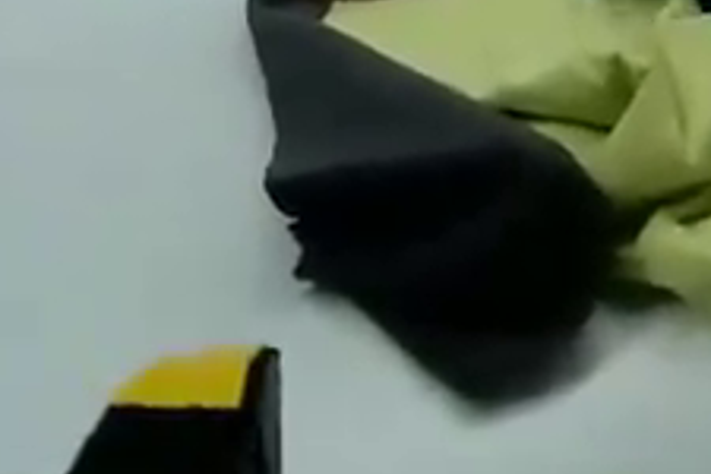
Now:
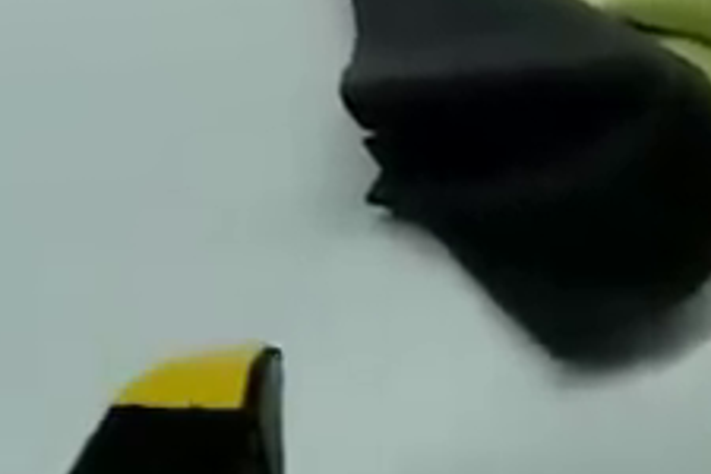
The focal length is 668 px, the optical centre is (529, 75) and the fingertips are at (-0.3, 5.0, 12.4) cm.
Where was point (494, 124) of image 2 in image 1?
[394, 205]
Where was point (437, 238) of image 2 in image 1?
[356, 304]
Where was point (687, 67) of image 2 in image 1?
[554, 148]
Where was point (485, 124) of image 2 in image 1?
[386, 205]
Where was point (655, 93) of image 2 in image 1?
[528, 172]
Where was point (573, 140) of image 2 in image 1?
[460, 215]
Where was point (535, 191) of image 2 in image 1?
[432, 259]
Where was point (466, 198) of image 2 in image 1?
[377, 270]
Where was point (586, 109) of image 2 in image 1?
[471, 188]
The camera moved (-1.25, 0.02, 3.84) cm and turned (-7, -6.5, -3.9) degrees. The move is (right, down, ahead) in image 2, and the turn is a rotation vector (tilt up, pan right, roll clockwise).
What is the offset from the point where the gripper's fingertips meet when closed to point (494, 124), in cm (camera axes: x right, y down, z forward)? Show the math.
Match in image 1: (394, 205)
Lens distortion: too large to triangulate
Estimated depth ≈ 19.2 cm
Right of the camera = (x − centre x) × depth / focal length = (494 − 529) × 19.2 / 668 = -1.0 cm
Down from the camera = (y − centre y) × depth / focal length = (124 − 75) × 19.2 / 668 = 1.4 cm
From the fingertips = (right, down, depth) − fingertips = (-1.0, 1.4, 19.2) − (-0.3, 5.0, 12.4) = (-0.7, -3.6, 6.8) cm
Between the fingers? no
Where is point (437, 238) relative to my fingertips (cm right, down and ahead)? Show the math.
Match in image 1: (356, 304)
Lens distortion: too large to triangulate
Estimated depth ≈ 20.3 cm
Right of the camera ≈ -2.9 cm
Down from the camera ≈ 5.1 cm
From the fingertips = (right, down, depth) − fingertips = (-2.9, 5.1, 20.3) − (-0.3, 5.0, 12.4) = (-2.6, 0.1, 7.9) cm
Between the fingers? no
